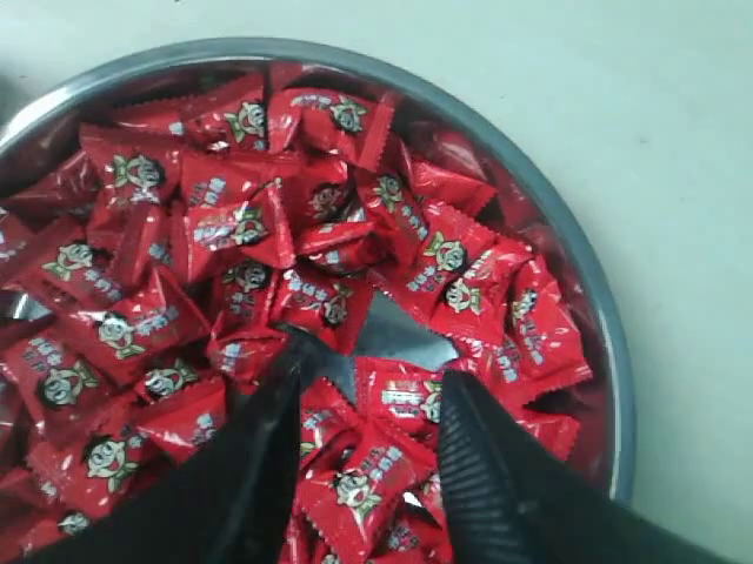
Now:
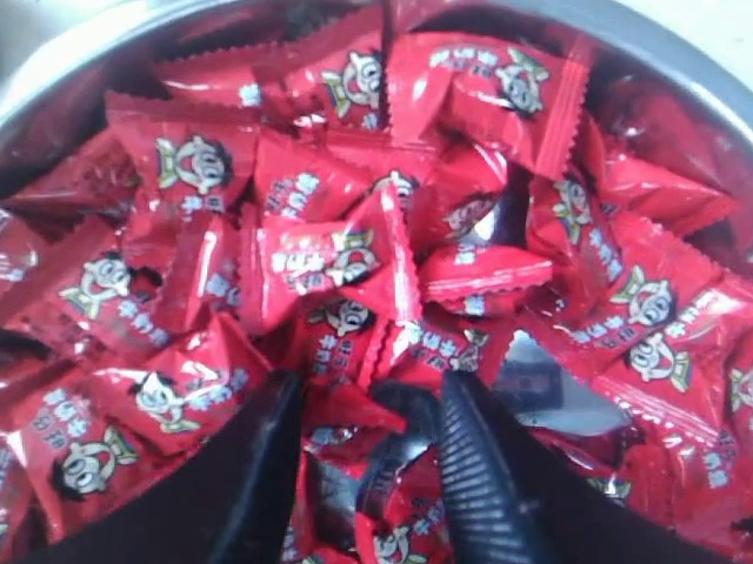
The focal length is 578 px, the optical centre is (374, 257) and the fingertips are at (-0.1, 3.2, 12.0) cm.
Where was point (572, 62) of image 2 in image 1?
[382, 105]
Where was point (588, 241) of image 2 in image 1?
[401, 212]
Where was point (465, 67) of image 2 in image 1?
[310, 104]
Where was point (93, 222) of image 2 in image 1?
[66, 218]
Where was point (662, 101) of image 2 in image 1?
[445, 130]
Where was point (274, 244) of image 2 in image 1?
[195, 224]
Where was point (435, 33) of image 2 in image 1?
[296, 88]
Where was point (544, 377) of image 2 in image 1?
[395, 323]
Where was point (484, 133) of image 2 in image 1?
[325, 144]
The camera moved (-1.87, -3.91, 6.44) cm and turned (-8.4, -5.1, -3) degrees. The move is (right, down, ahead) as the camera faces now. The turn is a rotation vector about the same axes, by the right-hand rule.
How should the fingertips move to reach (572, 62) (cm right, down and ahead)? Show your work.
In image 1: (382, 105)
Lens distortion: small
With the camera's turn undone = (382, 105) rotated by (8.4, 5.1, 3) degrees = (446, 11)
Disparity in x = 446 − 572 = -126 px
Pixels from centre = 446 − 374 = 72 px
Depth = (focal length × move right − pixels from centre × move ahead) / disparity = (578 × (-1.87) − 72 × 6.44) / (-126) = (-1080.86 − 463.68) / (-126) = -1544.54 / (-126) = 12.3 cm
Right of the camera = (x − centre x) × depth / focal length = (572 − 374) × 12.3 / 578 = 4.2 cm
Down from the camera = (y − centre y) × depth / focal length = (62 − 257) × 12.3 / 578 = -4.1 cm
From the fingertips = (right, down, depth) − fingertips = (4.2, -4.1, 12.3) − (-0.1, 3.2, 12.0) = (4.3, -7.3, 0.3) cm
If I closed now, would that point be between the fingertips? no
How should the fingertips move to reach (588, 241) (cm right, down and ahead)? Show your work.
In image 1: (401, 212)
Lens distortion: small
With the camera's turn undone = (401, 212) rotated by (8.4, 5.1, 3) degrees = (459, 127)
Disparity in x = 459 − 588 = -129 px
Pixels from centre = 459 − 374 = 85 px
Depth = (focal length × move right − pixels from centre × move ahead) / disparity = (578 × (-1.87) − 85 × 6.44) / (-129) = (-1080.86 − 547.4) / (-129) = -1628.26 / (-129) = 12.6 cm
Right of the camera = (x − centre x) × depth / focal length = (588 − 374) × 12.6 / 578 = 4.7 cm
Down from the camera = (y − centre y) × depth / focal length = (241 − 257) × 12.6 / 578 = -0.3 cm
From the fingertips = (right, down, depth) − fingertips = (4.7, -0.3, 12.6) − (-0.1, 3.2, 12.0) = (4.8, -3.5, 0.6) cm
If I closed now, would that point be between the fingertips? no
